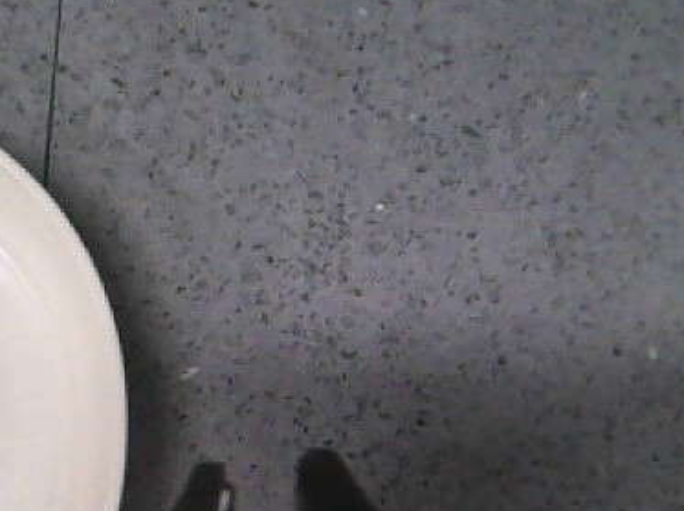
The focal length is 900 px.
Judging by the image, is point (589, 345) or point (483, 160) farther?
point (483, 160)

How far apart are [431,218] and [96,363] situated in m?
0.10

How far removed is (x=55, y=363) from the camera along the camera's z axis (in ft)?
0.73

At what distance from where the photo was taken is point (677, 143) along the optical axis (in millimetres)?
277

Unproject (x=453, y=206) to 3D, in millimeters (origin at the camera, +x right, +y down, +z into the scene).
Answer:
(32, -14, 262)

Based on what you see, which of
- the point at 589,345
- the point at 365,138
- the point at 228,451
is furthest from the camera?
the point at 365,138

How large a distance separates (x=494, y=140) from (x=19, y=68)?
14.4cm

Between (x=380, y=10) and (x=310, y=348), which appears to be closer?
(x=310, y=348)

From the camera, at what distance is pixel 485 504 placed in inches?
9.03

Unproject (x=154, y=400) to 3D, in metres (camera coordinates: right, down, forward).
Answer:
(-0.049, 0.038, 0.233)

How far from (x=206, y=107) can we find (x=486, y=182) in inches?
3.36

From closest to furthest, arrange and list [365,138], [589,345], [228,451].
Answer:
[228,451] < [589,345] < [365,138]

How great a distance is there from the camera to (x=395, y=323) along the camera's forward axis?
246 mm

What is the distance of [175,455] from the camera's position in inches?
8.96

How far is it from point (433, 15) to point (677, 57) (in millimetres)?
75

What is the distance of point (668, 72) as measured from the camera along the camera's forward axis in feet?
0.94

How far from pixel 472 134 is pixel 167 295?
0.10 metres

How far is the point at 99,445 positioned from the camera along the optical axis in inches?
8.10

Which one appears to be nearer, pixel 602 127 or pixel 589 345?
pixel 589 345

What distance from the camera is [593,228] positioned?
10.38 inches

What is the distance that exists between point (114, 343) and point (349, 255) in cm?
7.4

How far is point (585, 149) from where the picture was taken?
0.27m

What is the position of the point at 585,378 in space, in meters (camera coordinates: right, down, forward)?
(0.064, 0.032, 0.245)
